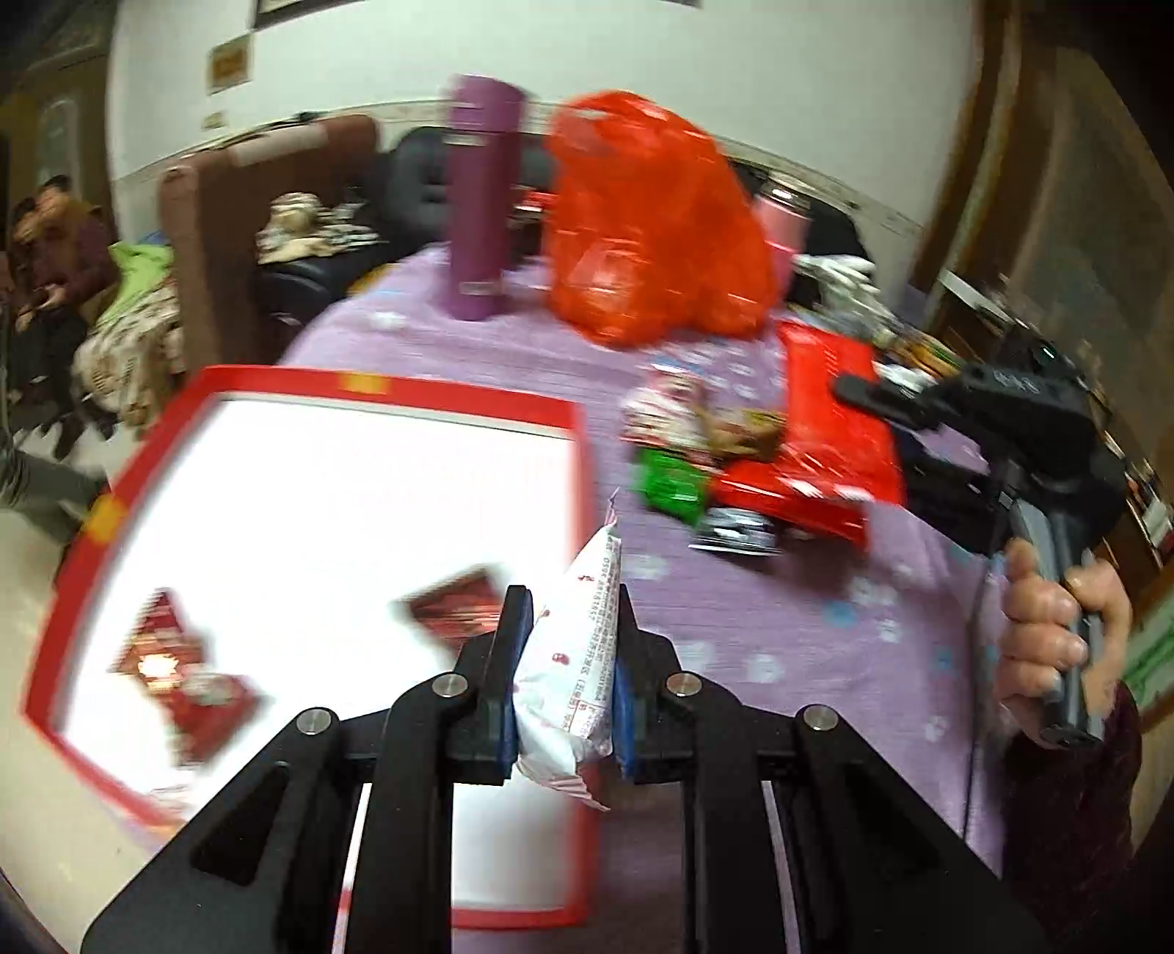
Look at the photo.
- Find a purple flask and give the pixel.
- (x=481, y=199)
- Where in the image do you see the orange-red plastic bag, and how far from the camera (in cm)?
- (x=646, y=221), 35 centimeters
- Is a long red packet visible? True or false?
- true
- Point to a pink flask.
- (x=786, y=228)
